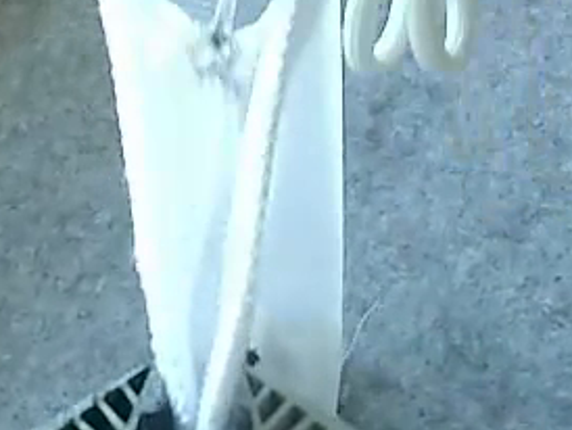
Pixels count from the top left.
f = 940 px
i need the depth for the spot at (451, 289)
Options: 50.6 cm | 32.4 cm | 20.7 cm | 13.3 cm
32.4 cm
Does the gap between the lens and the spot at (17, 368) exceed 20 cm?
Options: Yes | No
Yes
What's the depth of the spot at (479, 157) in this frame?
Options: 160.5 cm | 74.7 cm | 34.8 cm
34.8 cm
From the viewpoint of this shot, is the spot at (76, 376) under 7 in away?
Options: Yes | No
No
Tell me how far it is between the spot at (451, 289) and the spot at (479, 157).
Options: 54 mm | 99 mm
54 mm
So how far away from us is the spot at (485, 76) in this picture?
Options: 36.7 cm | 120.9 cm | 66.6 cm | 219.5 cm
36.7 cm
